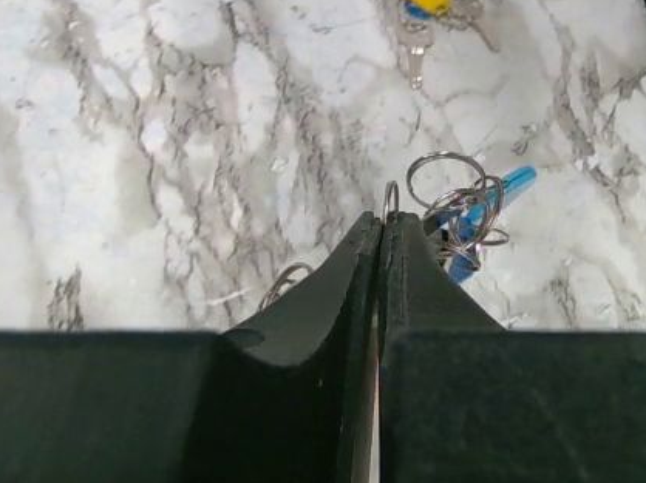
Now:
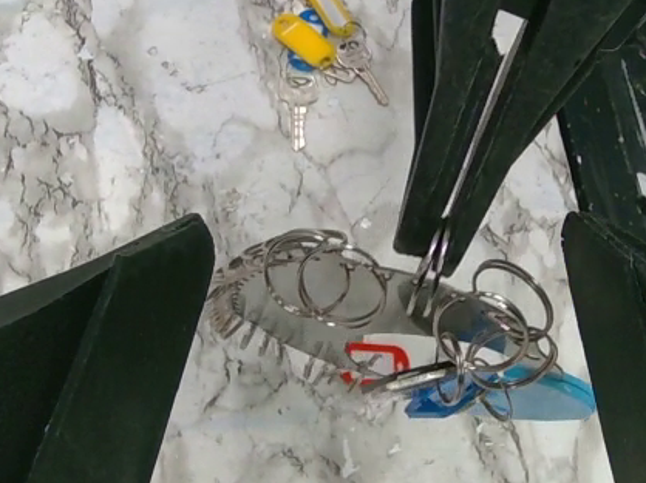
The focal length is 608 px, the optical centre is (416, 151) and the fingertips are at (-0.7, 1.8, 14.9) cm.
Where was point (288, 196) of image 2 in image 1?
[407, 129]
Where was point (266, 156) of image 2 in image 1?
[386, 92]
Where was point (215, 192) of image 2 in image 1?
[341, 121]
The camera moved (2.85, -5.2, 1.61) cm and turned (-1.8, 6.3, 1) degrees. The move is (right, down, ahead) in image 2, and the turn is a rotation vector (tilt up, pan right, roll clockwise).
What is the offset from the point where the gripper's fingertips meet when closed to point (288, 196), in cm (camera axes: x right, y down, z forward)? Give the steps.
In image 1: (407, 129)
Lens distortion: small
Without the rotation = (407, 129) rotated by (1.8, -6.3, -1) degrees = (339, 110)
Parallax in y = 110 - 196 = -86 px
Pixels from centre = 110 - 151 = -41 px
Depth = (focal length · move down - pixels from centre · move ahead) / parallax = (608 · (-5.2) - (-41) · 1.61) / (-86) = (-3161.6 - (-66.01)) / (-86) = -3095.59 / (-86) = 36.0 cm
Right of the camera = (x - centre x) · depth / focal length = (288 - 416) · 36.0 / 608 = -7.6 cm
Down from the camera = (y - centre y) · depth / focal length = (196 - 151) · 36.0 / 608 = 2.7 cm
From the fingertips = (right, down, depth) - fingertips = (-7.6, 2.7, 36.0) - (-0.7, 1.8, 14.9) = (-6.9, 0.9, 21.1) cm
Would the fingertips close on that exact spot? no
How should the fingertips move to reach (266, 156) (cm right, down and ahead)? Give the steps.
In image 1: (386, 92)
Lens distortion: small
Without the rotation = (386, 92) rotated by (1.8, -6.3, -1) degrees = (317, 73)
Parallax in y = 73 - 156 = -83 px
Pixels from centre = 73 - 151 = -78 px
Depth = (focal length · move down - pixels from centre · move ahead) / parallax = (608 · (-5.2) - (-78) · 1.61) / (-83) = (-3161.6 - (-125.58)) / (-83) = -3036.02 / (-83) = 36.6 cm
Right of the camera = (x - centre x) · depth / focal length = (266 - 416) · 36.6 / 608 = -9.0 cm
Down from the camera = (y - centre y) · depth / focal length = (156 - 151) · 36.6 / 608 = 0.3 cm
From the fingertips = (right, down, depth) - fingertips = (-9.0, 0.3, 36.6) - (-0.7, 1.8, 14.9) = (-8.3, -1.5, 21.7) cm
Would the fingertips close on that exact spot? no
